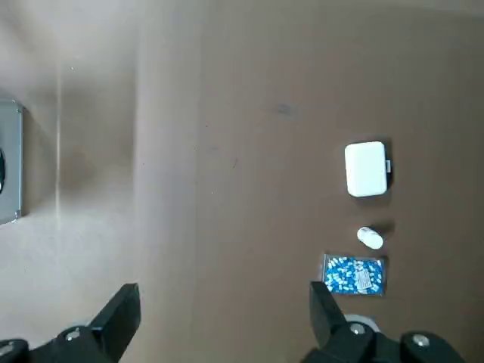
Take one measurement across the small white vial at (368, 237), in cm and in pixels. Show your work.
Physical span: about 5.9 cm
Endpoints: (358, 230), (382, 246)
Apparent span = sqrt((382 - 358)^2 + (246 - 230)^2) = 29 px
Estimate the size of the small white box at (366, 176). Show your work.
Physical span: about 10.8 cm
Endpoints: (364, 142), (368, 195)
Apparent span = sqrt((368 - 364)^2 + (195 - 142)^2) = 53 px
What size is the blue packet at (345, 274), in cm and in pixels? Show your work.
Physical span: about 13.9 cm
Endpoints: (321, 273), (384, 277)
Apparent span = sqrt((384 - 321)^2 + (277 - 273)^2) = 63 px
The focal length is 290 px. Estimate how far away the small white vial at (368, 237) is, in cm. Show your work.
Distance from the camera = focal length * physical span / apparent span = 290 * 5.9 / 29 = 59.0 cm
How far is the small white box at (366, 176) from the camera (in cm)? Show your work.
Distance from the camera = focal length * physical span / apparent span = 290 * 10.8 / 53 = 59.1 cm
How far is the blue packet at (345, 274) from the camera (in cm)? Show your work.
Distance from the camera = focal length * physical span / apparent span = 290 * 13.9 / 63 = 64.0 cm
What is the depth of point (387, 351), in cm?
9.3
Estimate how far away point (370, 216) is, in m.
0.629
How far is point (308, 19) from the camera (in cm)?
58.8
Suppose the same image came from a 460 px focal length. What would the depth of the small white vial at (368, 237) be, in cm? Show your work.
Distance from the camera = focal length * physical span / apparent span = 460 * 5.9 / 29 = 93.6 cm
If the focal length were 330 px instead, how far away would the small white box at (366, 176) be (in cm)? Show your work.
Distance from the camera = focal length * physical span / apparent span = 330 * 10.8 / 53 = 67.2 cm
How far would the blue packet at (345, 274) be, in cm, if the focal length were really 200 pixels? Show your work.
Distance from the camera = focal length * physical span / apparent span = 200 * 13.9 / 63 = 44.1 cm
